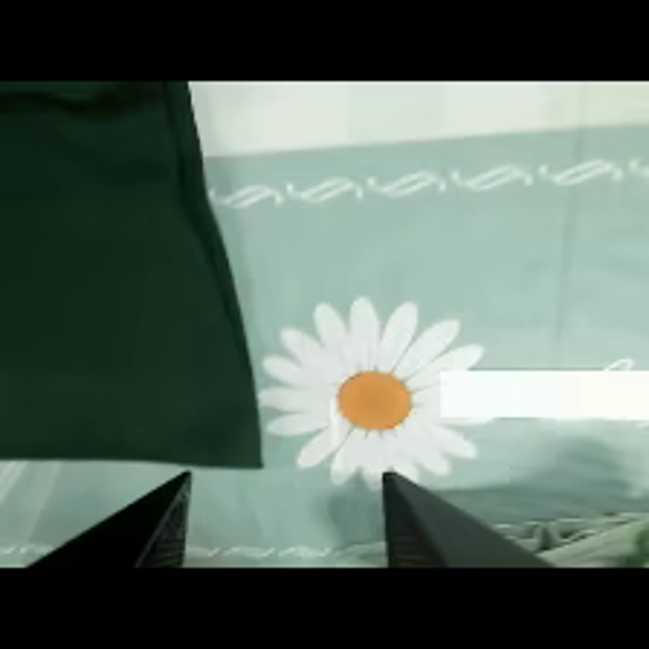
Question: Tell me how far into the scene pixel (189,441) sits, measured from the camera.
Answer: About 38.3 cm from the camera.

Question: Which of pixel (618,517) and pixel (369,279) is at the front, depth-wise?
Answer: Pixel (369,279), I think.

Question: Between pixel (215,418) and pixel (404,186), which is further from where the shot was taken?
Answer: Pixel (215,418).

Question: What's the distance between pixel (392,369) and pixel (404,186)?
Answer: Just about 9.5 cm.

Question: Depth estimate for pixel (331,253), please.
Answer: It's about 31.6 cm away.

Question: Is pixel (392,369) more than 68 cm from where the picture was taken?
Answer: no

